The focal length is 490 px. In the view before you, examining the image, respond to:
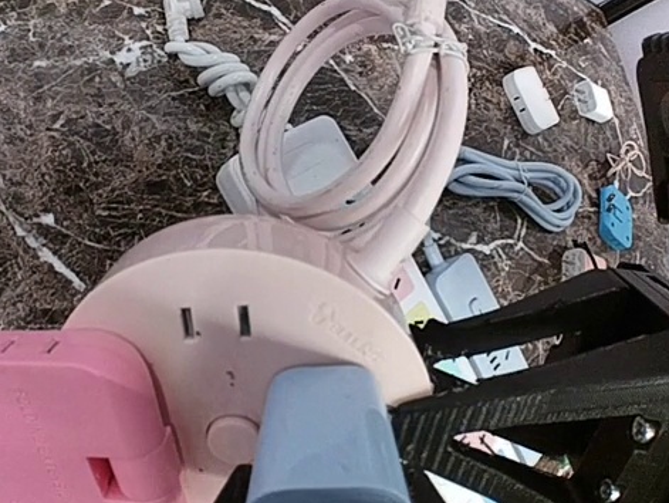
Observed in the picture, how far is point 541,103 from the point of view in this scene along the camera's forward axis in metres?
0.44

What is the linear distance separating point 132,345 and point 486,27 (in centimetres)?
47.3

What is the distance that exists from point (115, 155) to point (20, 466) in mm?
192

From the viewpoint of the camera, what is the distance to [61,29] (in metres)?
0.24

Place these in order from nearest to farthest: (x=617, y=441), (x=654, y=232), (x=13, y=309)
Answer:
1. (x=617, y=441)
2. (x=13, y=309)
3. (x=654, y=232)

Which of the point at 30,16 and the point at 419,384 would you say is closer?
the point at 419,384

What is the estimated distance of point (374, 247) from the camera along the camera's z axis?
123 mm

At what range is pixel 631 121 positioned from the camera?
60.1cm

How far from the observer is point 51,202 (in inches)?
8.85

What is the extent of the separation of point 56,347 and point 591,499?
140 mm

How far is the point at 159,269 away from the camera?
0.10m

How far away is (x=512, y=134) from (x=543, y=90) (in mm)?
73

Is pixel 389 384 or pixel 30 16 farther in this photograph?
pixel 30 16

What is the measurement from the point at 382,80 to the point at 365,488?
1.098 feet

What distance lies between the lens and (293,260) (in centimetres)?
10.4

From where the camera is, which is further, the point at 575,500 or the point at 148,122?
the point at 148,122

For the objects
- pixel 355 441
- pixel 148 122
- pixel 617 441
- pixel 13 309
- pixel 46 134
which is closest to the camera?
pixel 355 441

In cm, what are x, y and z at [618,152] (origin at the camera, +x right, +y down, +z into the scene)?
(37.1, -12.3, 55.2)

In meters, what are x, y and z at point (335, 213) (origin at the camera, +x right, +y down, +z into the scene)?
(0.000, -0.010, 0.133)

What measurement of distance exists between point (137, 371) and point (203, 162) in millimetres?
193

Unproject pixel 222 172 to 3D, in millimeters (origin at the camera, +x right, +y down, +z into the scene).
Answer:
(-61, -43, 259)

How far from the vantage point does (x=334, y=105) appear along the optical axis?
1.080 ft

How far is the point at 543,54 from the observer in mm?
499
